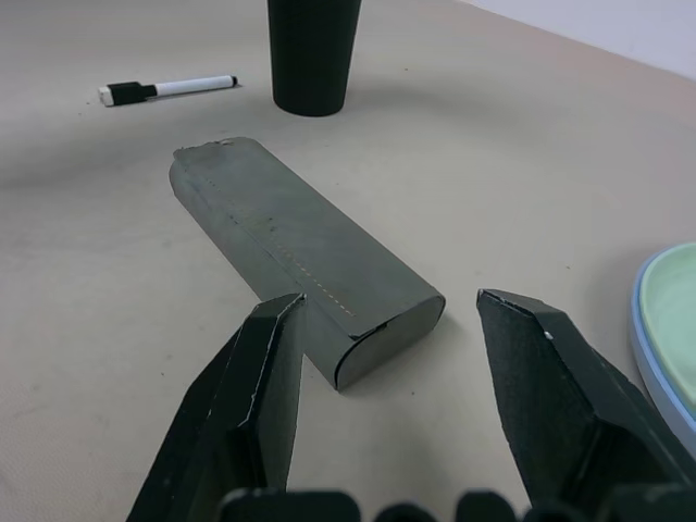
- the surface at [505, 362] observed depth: 88 millimetres.
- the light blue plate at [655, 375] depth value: 162 millimetres.
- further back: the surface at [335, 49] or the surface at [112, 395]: The surface at [335, 49].
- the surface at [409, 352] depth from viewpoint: 186 millimetres.
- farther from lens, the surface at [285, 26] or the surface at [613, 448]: The surface at [285, 26].
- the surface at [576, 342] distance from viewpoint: 71 millimetres.
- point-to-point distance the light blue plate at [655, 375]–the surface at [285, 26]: 296 millimetres.
